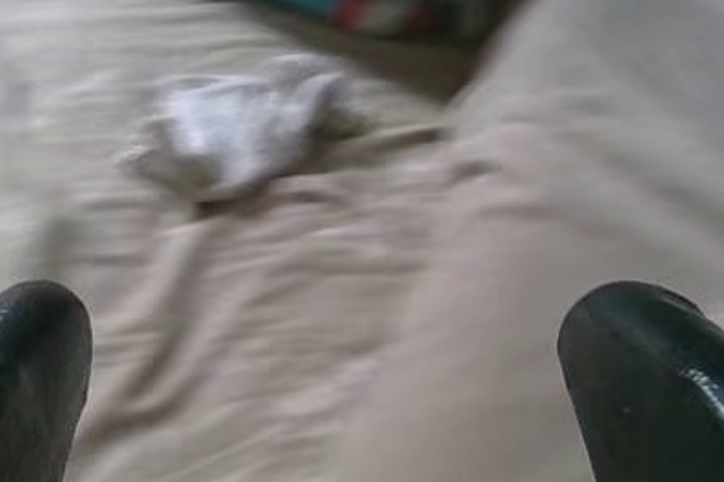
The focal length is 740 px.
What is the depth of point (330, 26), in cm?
70.1
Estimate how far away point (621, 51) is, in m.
0.474
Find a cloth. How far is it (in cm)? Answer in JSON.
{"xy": [222, 135], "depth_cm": 57.7}
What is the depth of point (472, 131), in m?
0.495
